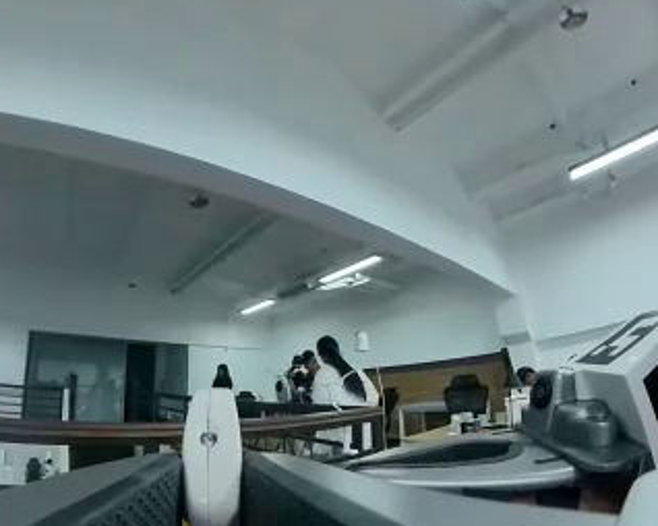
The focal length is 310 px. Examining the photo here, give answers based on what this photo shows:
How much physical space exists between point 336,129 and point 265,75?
0.67m

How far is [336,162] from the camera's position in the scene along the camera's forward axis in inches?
89.83

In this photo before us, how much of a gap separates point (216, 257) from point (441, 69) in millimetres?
4281

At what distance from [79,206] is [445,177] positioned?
478.7 cm

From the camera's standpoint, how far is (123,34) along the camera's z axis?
1.39 m

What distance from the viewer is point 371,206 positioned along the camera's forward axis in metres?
2.38

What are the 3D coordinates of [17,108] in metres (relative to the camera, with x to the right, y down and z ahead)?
(-1.192, -0.716, 0.818)

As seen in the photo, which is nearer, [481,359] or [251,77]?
[251,77]

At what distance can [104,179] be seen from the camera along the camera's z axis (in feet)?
10.26

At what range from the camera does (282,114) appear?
207.1cm

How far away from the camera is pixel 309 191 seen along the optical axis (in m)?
1.91

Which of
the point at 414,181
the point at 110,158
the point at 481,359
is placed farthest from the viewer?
the point at 481,359

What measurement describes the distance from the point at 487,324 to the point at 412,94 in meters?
3.66

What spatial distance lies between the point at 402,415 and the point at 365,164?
431.7 cm

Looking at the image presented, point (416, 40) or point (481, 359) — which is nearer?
point (416, 40)

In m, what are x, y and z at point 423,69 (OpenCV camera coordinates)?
(0.986, -1.818, 2.958)

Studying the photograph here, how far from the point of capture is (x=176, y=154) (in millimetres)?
1334

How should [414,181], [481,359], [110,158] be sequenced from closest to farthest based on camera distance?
[110,158] < [414,181] < [481,359]

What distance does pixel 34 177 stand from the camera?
2.61 m

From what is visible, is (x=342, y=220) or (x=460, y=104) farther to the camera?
(x=460, y=104)

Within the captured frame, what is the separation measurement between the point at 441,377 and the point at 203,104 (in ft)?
17.20

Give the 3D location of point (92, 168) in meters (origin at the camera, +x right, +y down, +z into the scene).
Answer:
(-2.633, -1.214, 2.907)

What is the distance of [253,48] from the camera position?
2.20 metres
